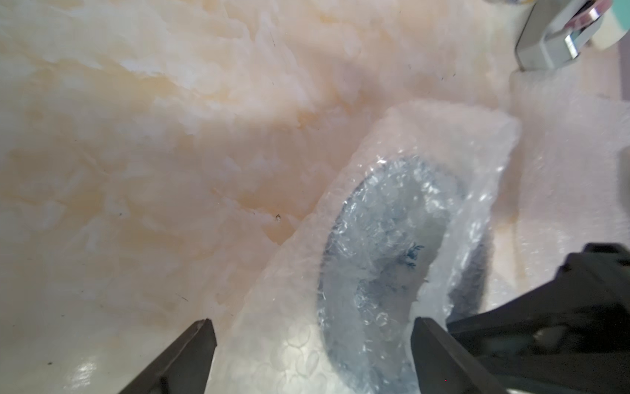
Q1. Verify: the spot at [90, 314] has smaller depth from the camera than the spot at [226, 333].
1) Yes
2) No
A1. 1

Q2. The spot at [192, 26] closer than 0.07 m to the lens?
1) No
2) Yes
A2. 1

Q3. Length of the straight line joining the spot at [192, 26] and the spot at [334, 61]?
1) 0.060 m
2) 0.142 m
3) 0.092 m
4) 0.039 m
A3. 3

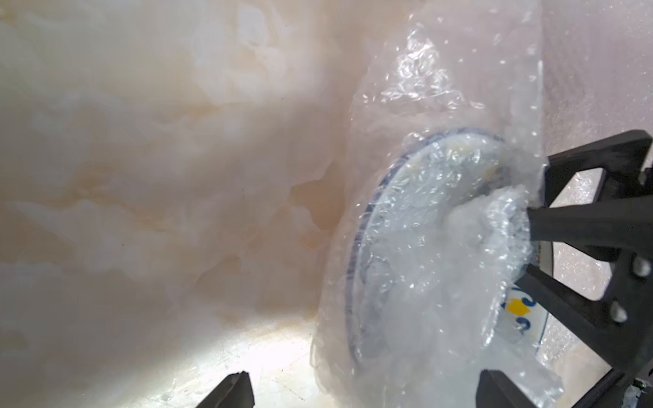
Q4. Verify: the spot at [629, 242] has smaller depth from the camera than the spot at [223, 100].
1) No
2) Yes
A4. 2

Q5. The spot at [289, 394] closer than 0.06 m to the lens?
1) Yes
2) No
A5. 2

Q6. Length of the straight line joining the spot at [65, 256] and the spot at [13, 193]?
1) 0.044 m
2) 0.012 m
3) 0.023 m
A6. 3

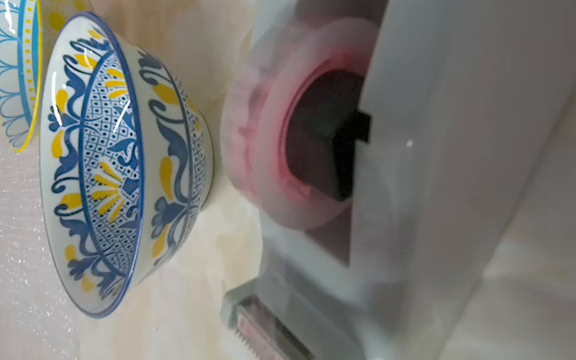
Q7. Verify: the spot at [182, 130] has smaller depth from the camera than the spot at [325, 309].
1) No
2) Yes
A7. 1

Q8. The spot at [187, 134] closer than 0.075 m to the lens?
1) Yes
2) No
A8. 2

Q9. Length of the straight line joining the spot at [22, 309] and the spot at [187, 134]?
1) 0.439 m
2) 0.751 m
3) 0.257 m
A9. 1

